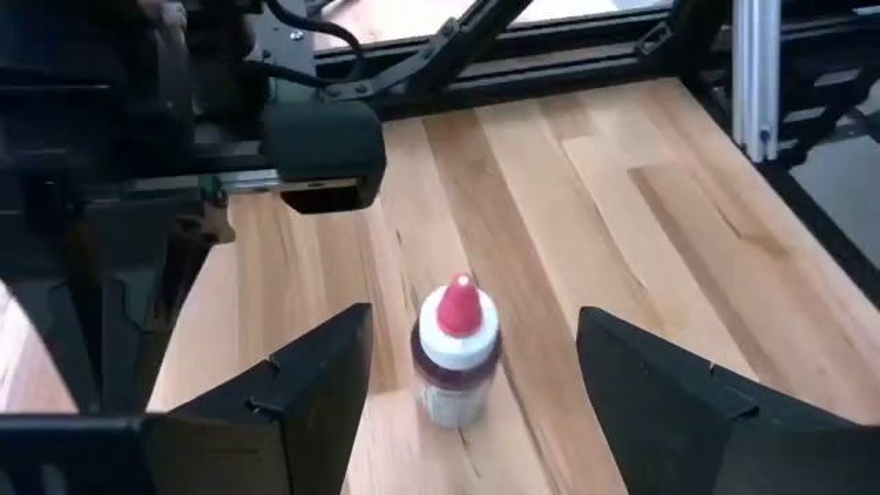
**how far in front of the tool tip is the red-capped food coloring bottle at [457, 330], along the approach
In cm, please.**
3.8

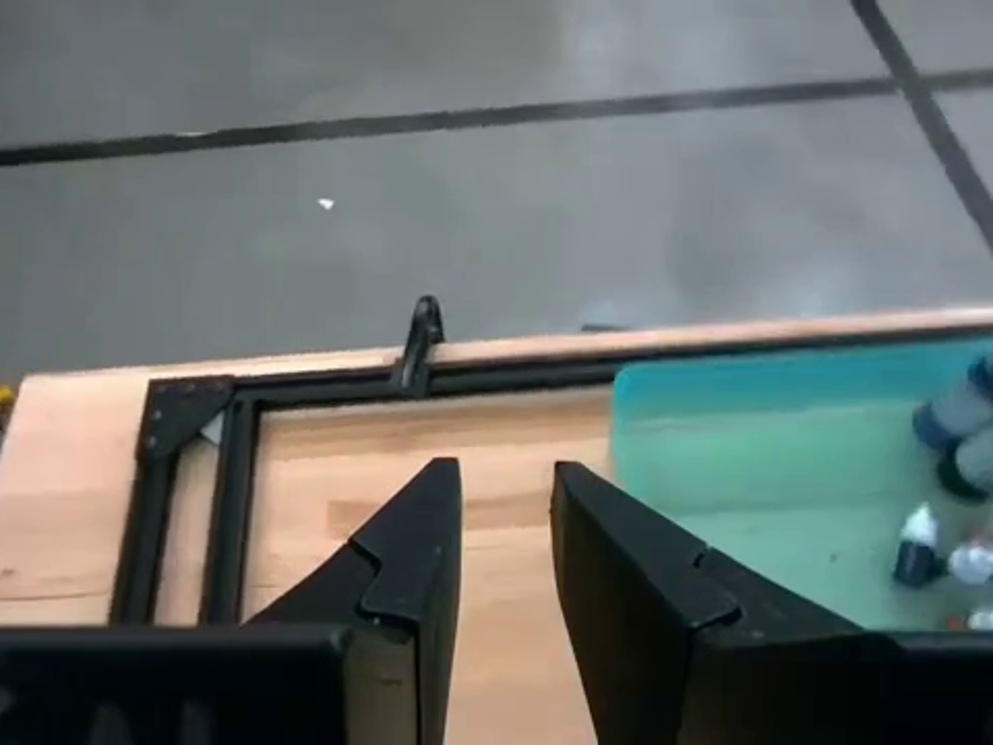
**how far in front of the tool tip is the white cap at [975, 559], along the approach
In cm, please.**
21.2

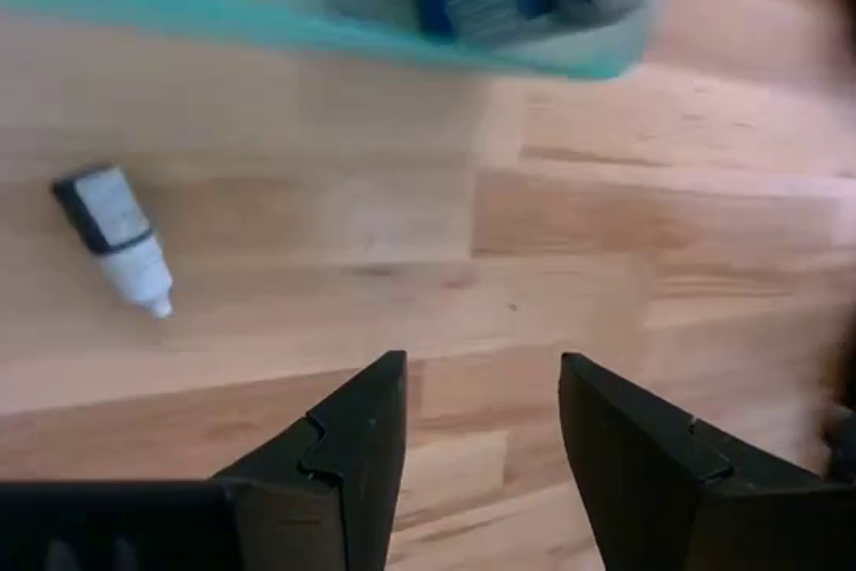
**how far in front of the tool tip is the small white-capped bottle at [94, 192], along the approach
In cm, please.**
4.5

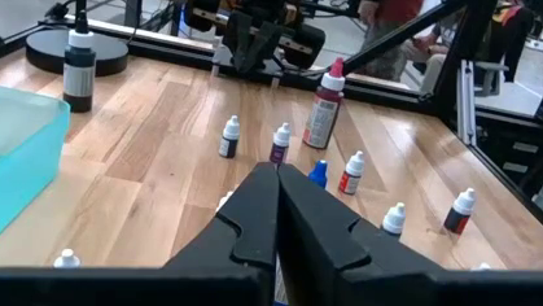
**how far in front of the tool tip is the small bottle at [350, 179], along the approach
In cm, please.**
26.9

